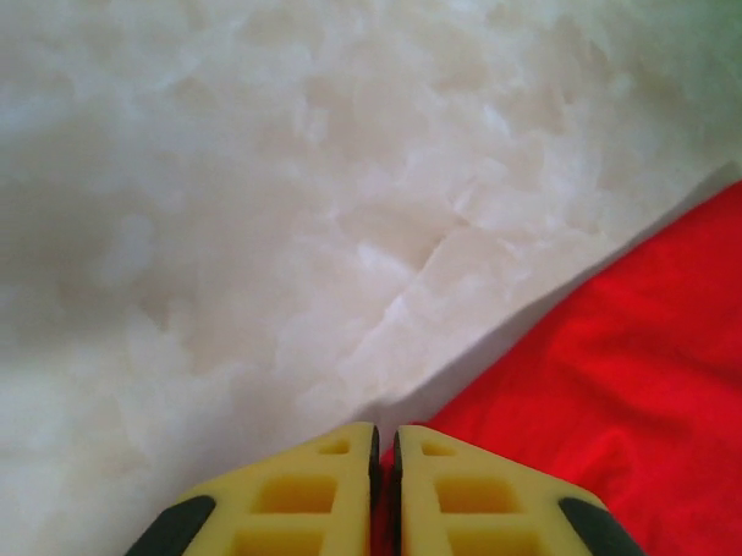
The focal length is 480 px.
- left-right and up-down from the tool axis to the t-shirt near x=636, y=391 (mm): 107 right, then 63 down
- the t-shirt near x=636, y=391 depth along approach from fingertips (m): 0.09
